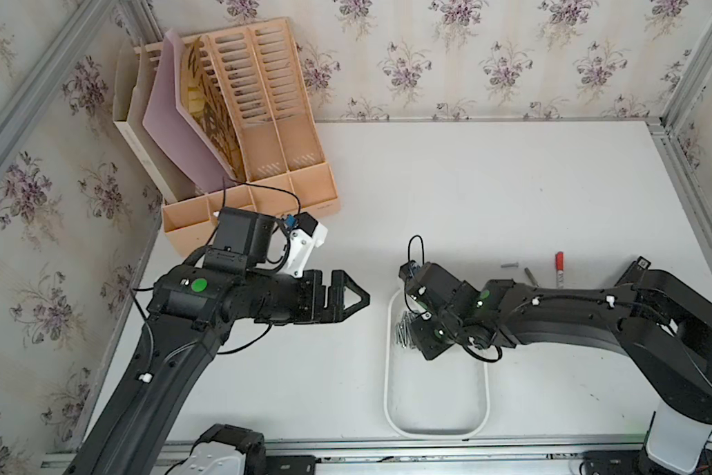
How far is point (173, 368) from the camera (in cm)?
45.8
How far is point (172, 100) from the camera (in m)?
0.845
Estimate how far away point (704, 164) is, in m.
1.171
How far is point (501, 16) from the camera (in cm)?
107.6
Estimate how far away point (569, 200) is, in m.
1.088
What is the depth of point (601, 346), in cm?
53.7
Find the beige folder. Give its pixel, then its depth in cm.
(132, 95), 84.0 cm
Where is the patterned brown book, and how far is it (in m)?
(204, 101), 0.994 m
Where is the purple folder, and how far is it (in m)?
(167, 122), 0.860 m
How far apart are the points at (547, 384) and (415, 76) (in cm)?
70.5
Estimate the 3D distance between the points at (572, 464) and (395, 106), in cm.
81.8
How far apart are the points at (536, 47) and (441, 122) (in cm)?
29.0
